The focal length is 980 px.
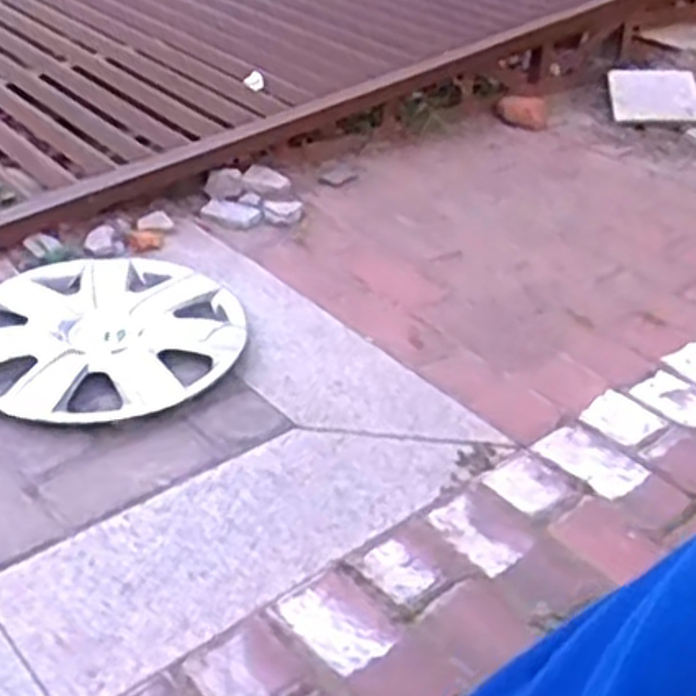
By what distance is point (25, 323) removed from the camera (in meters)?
1.315

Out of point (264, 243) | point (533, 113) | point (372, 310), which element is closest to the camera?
point (372, 310)

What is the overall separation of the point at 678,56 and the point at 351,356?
157.9 centimetres

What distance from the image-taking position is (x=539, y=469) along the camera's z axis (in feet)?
3.928

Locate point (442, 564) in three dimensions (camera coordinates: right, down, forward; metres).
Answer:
(0.101, 0.227, 1.067)

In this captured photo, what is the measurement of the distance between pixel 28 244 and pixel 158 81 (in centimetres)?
60.1

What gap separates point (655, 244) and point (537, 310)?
1.109ft

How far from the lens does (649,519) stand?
1.135 metres

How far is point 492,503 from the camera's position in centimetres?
113.8

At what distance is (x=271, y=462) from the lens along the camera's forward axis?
1181mm

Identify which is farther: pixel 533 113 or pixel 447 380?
pixel 533 113

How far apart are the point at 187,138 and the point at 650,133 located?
1.083 m

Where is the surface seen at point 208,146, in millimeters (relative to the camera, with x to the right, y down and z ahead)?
(-246, -357, 1719)

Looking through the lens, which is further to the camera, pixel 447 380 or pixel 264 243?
pixel 264 243

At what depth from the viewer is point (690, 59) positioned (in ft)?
8.091

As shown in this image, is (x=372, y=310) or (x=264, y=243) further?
(x=264, y=243)

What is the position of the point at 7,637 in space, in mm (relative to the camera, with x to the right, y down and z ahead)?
(-314, 265, 955)

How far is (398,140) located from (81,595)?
48.19 inches

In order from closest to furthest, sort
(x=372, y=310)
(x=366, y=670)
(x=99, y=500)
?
(x=366, y=670) < (x=99, y=500) < (x=372, y=310)

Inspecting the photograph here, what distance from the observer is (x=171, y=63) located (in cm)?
199.4

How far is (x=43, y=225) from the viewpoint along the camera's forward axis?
1.528 metres

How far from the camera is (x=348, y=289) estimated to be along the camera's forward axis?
1492 mm

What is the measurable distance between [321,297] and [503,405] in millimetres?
326
